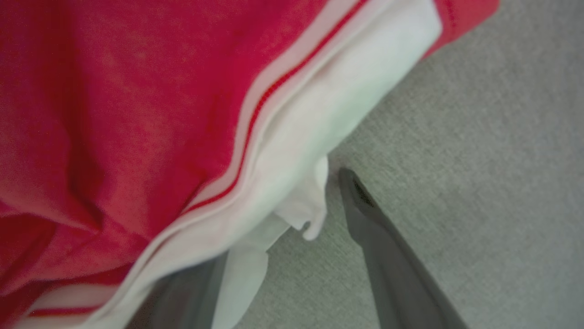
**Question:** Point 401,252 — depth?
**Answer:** Its depth is about 6.4cm.

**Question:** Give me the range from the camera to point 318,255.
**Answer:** Around 10.4cm.

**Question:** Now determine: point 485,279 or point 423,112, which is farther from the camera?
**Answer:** Farther: point 485,279

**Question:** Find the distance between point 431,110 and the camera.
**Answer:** Approximately 8.9cm.

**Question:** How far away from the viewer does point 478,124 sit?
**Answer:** About 9.4cm from the camera.

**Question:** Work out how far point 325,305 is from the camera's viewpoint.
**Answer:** I'd estimate 11.6cm.

